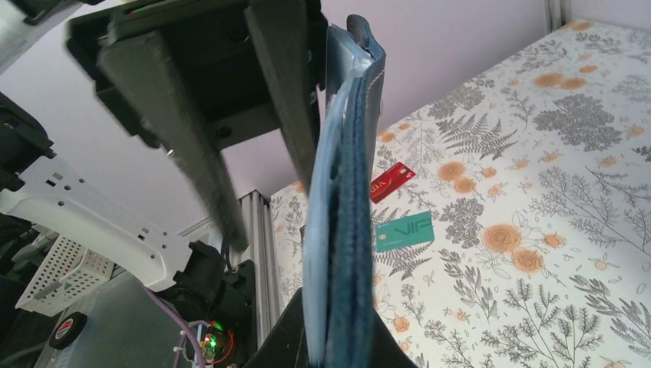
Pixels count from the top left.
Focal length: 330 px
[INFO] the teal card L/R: right
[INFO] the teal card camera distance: 48.3 cm
